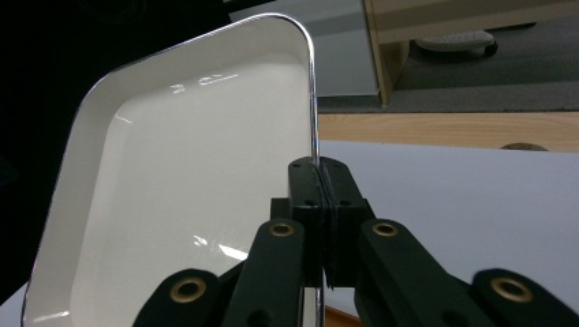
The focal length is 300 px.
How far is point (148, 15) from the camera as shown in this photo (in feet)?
3.881

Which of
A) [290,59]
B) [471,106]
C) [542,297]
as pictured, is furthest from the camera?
[471,106]

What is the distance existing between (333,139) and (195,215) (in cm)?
30.6

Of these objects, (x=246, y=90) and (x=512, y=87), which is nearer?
(x=246, y=90)

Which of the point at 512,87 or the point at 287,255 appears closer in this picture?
the point at 287,255

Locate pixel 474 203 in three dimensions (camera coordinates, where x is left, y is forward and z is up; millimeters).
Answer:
(-175, 277, -38)

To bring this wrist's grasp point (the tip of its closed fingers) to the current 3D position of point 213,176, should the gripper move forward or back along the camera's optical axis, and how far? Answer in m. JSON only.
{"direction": "forward", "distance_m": 0.080}

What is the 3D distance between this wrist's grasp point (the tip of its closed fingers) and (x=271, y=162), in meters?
0.068

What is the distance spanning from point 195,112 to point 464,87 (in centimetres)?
152.6

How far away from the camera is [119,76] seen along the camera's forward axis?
0.237 meters

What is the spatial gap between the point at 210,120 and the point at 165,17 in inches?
50.19

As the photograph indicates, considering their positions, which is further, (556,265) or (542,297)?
(556,265)

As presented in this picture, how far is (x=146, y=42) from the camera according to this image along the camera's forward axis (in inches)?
46.73

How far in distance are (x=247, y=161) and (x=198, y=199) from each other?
41 millimetres

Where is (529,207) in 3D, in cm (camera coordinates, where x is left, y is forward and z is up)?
(-21.0, 25.7, -3.9)

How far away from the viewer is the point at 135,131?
0.791 feet

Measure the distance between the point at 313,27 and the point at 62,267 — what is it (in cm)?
139.1

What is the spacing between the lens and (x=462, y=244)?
25.3 cm

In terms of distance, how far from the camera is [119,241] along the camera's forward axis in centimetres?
20.7

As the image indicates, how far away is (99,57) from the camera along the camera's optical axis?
1046 mm

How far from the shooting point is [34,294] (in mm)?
193

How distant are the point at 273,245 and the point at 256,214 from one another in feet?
0.350

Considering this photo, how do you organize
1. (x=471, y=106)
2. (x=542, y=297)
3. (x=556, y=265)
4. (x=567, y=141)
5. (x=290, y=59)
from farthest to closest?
(x=471, y=106), (x=567, y=141), (x=556, y=265), (x=290, y=59), (x=542, y=297)

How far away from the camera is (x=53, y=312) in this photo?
0.198 meters

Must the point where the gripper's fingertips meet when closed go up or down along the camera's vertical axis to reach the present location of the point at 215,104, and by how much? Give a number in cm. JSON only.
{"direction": "up", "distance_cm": 4.9}

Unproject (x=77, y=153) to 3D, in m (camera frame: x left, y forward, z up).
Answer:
(0.166, 0.231, 0.008)

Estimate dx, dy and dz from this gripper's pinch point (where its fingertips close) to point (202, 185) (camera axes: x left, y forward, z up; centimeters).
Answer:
(6.5, 8.0, -0.8)
